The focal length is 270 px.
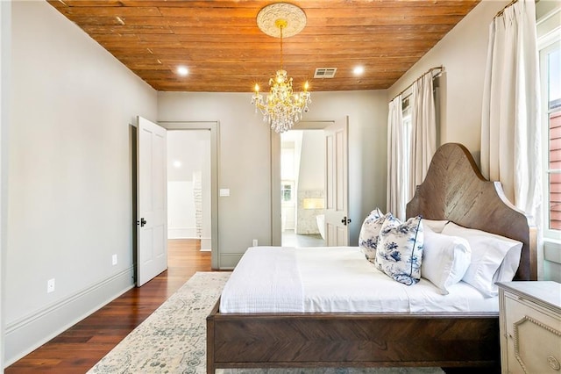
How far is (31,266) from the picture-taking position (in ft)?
6.89

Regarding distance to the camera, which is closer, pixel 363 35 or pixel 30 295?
pixel 30 295

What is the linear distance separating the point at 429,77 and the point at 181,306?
3.60 metres

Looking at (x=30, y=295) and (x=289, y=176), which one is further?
(x=289, y=176)

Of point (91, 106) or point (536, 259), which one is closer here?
point (536, 259)

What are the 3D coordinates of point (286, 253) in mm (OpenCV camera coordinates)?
(56, 649, 2629)

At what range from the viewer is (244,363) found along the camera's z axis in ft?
5.35

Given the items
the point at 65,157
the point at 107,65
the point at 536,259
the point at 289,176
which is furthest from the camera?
the point at 289,176

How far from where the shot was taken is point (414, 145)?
313 cm

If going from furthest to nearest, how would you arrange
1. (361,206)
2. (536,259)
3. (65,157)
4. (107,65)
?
1. (361,206)
2. (107,65)
3. (65,157)
4. (536,259)

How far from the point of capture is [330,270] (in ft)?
6.84

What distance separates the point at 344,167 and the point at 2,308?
3396 mm

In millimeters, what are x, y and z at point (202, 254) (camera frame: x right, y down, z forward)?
(-1547, 1322, 5289)

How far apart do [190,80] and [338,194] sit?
2.67 meters

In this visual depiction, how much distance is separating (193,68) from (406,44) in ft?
8.30

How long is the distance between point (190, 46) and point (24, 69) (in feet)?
4.74

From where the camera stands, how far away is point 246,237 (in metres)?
4.30

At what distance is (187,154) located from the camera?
7.02 m

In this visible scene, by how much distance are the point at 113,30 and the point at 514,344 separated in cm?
390

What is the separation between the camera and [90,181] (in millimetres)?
2770

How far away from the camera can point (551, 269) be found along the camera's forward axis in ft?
5.69

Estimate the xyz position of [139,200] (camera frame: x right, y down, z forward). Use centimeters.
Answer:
(-184, 18, 351)

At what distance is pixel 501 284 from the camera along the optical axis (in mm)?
1466
